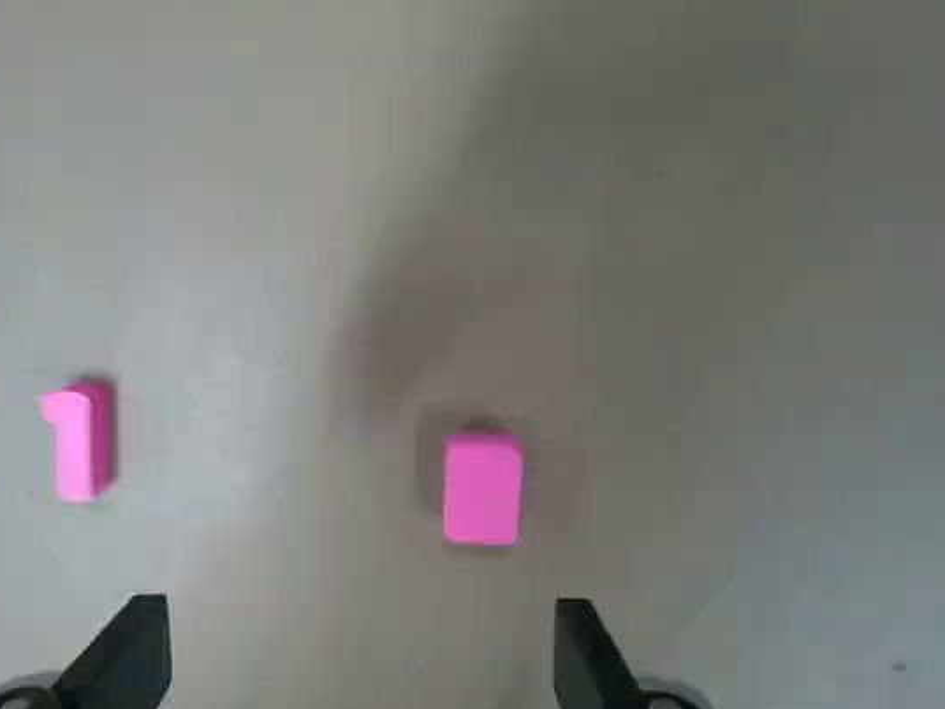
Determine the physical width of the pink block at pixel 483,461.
About 2.2 cm
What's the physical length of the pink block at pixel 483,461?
About 3.4 cm
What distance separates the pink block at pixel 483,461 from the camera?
About 20.6 cm
